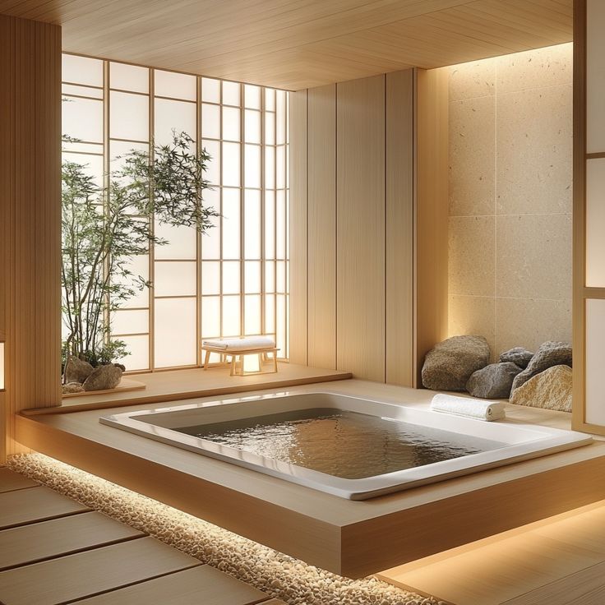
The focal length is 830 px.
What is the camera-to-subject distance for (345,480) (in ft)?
11.4

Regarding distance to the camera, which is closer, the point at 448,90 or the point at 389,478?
the point at 389,478

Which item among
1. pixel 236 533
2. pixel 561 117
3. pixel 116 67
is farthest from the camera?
pixel 116 67

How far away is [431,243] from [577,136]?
76.3 inches

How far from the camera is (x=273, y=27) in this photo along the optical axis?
523cm

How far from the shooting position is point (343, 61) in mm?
6109

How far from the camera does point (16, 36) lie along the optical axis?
5.10 meters

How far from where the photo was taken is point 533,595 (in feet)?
10.1

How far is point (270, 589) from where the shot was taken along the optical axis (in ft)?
10.4

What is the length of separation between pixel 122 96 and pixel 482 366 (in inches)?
144

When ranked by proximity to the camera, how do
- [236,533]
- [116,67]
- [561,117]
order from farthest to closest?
[116,67] > [561,117] > [236,533]

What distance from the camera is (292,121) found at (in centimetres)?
733

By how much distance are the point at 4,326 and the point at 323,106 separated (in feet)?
10.8

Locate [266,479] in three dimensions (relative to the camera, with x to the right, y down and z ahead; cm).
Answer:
(-15, 77, 360)

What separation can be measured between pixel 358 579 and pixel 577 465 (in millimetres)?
1319

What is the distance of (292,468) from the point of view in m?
3.66

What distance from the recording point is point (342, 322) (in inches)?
274

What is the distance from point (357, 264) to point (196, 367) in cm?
174

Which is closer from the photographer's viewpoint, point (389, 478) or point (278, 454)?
point (389, 478)

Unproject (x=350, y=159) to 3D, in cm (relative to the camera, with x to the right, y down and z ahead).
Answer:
(39, -117, 681)

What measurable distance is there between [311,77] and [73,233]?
226 centimetres

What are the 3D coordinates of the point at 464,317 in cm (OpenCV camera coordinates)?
(127, 12, 653)

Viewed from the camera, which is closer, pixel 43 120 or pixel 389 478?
pixel 389 478
